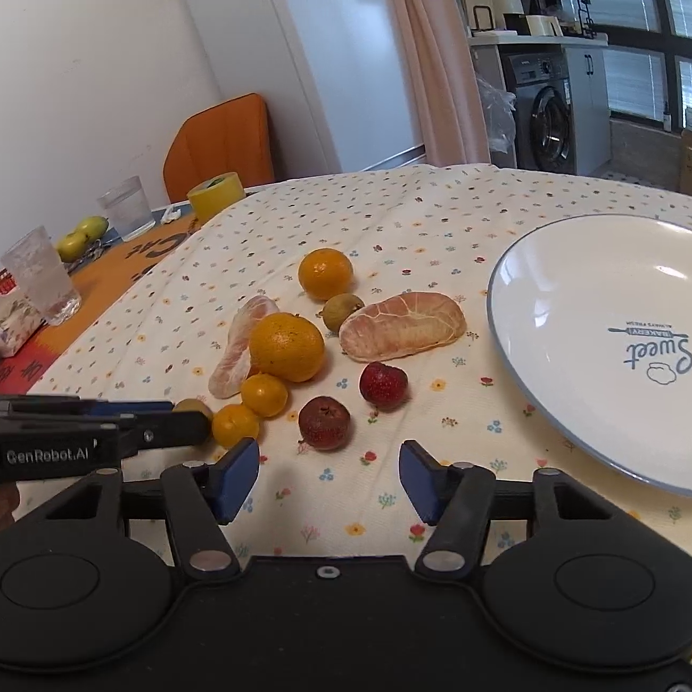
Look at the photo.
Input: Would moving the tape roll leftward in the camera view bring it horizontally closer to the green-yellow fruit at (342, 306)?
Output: no
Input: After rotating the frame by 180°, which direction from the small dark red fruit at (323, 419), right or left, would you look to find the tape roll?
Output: right
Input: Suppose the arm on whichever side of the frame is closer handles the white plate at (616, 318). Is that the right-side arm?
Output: yes
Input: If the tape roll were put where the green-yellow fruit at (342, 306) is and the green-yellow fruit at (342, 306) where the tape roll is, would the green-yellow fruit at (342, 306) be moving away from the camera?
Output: yes
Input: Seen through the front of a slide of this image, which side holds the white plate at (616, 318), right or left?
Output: right
